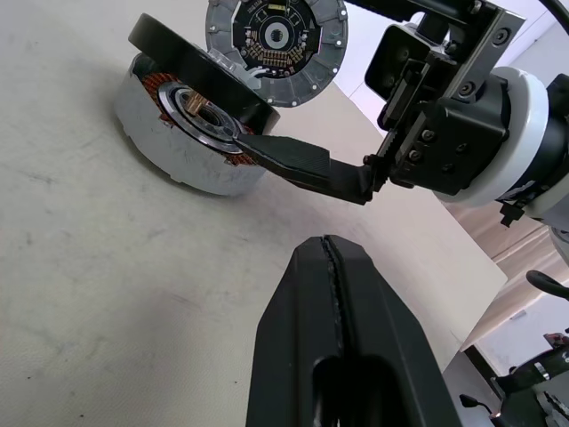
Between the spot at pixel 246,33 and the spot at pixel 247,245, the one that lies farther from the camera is the spot at pixel 246,33.
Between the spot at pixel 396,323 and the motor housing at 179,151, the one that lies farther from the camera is the motor housing at 179,151.
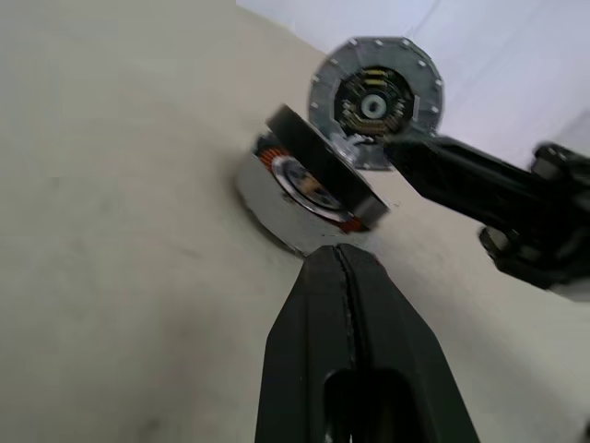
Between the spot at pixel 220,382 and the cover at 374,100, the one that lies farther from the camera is the cover at 374,100.
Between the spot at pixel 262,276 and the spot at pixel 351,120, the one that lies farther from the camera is the spot at pixel 351,120.
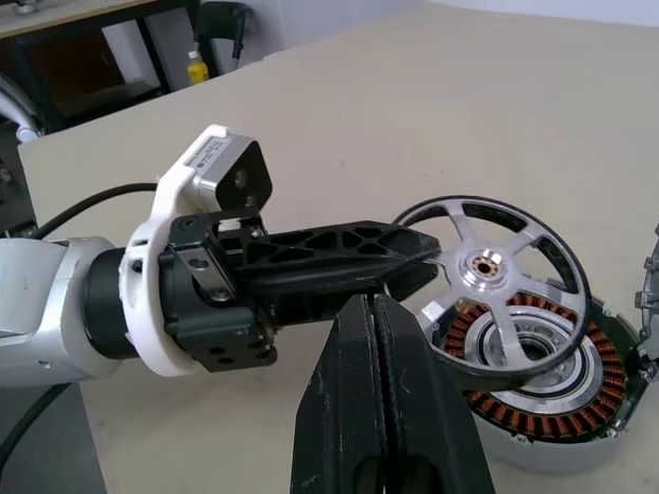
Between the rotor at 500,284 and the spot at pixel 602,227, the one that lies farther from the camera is the spot at pixel 602,227.
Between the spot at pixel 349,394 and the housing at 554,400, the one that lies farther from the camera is the housing at 554,400.
